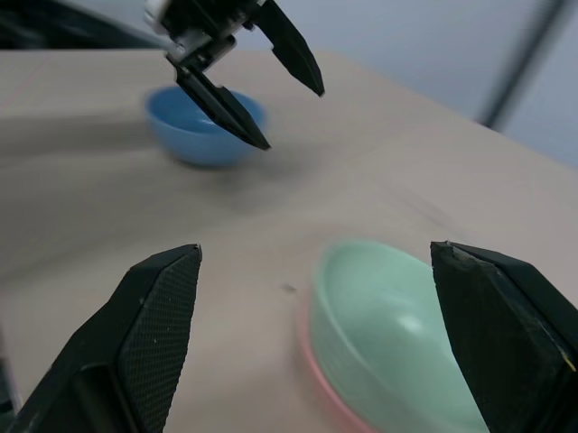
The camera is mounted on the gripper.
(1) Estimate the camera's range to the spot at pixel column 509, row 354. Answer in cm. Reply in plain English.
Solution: The spot at pixel column 509, row 354 lies at roughly 6.6 centimetres from the camera.
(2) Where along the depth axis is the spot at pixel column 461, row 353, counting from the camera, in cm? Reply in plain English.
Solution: The spot at pixel column 461, row 353 appears at a camera distance of 8.3 centimetres.
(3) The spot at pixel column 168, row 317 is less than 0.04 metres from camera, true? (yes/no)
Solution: no
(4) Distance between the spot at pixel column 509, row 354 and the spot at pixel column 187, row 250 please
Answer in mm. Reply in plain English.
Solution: The spot at pixel column 509, row 354 and the spot at pixel column 187, row 250 sit about 75 millimetres from each other.
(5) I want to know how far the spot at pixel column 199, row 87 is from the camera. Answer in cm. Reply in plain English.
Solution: The spot at pixel column 199, row 87 lies at roughly 26.2 centimetres from the camera.
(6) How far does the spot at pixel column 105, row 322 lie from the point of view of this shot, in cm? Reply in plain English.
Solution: The spot at pixel column 105, row 322 has a depth from the camera of 6.3 centimetres.
